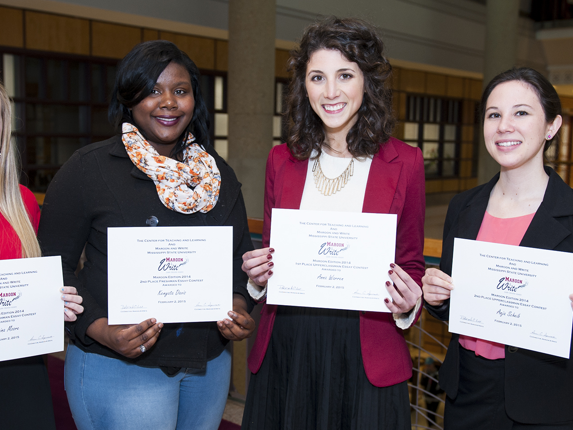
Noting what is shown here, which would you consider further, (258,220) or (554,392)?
(258,220)

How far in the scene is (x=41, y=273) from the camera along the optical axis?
1.40 meters

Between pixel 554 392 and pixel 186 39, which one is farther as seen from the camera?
pixel 186 39

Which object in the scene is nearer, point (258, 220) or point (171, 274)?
point (171, 274)

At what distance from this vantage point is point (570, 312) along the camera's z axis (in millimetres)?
1450

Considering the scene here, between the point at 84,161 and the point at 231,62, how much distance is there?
6104mm

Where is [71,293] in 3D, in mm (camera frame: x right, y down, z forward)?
(-557, 202, 1456)

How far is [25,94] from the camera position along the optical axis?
337 inches

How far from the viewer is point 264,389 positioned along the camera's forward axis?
1714 mm

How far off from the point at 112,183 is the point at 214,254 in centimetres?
34

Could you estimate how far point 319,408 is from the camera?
1.66 metres

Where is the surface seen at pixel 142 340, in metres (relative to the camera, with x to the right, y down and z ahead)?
(-0.38, 0.33, 1.48)

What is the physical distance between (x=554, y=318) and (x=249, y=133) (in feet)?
20.4

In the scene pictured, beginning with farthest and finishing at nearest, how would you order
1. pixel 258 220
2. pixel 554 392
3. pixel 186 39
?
pixel 186 39, pixel 258 220, pixel 554 392

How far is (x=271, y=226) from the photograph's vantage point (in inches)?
62.9

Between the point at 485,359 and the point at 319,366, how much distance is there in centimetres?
45

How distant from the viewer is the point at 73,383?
1.54m

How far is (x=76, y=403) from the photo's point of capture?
1.53m

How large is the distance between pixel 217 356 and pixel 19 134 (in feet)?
26.2

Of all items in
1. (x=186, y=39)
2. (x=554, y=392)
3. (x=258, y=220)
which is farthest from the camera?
(x=186, y=39)

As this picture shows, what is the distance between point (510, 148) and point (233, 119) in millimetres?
6156

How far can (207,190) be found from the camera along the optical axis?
162 centimetres

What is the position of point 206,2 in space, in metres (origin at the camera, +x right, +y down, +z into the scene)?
(-1.21, -3.21, 8.81)
